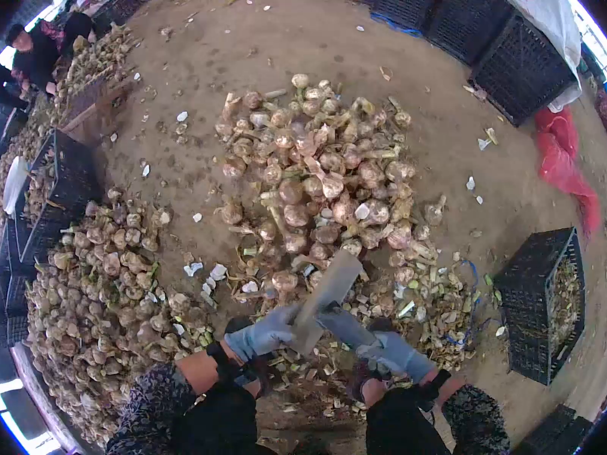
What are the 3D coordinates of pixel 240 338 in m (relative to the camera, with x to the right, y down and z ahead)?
(-0.100, 0.176, 0.331)

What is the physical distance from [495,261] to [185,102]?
3.777 feet

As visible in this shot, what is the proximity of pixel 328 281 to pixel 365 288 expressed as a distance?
21.6cm

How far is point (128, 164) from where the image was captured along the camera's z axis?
2.038 feet

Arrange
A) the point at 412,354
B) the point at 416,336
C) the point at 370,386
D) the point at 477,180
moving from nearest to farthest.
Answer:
the point at 412,354, the point at 370,386, the point at 416,336, the point at 477,180

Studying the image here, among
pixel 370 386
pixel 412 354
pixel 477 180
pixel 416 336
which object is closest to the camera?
pixel 412 354

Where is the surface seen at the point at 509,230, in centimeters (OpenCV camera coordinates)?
(70.8, 1.4, 57.4)

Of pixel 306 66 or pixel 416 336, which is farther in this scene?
pixel 306 66

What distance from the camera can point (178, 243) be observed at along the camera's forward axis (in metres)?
0.58

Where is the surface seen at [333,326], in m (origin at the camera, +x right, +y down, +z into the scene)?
(0.053, 0.173, 0.380)

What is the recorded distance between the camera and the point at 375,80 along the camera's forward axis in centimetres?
62.8

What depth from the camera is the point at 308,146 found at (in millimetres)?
465

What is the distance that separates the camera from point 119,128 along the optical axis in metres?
0.64

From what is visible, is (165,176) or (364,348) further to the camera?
(165,176)

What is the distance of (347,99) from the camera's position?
614mm

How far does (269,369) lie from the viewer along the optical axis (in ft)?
1.75

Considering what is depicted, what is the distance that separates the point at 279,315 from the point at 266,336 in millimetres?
43

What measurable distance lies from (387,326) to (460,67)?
1.05 meters

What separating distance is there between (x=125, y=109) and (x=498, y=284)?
1516 millimetres

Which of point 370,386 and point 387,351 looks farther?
point 370,386

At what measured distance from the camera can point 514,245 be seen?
558mm

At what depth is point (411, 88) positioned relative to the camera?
627 mm

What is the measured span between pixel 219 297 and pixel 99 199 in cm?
60.4
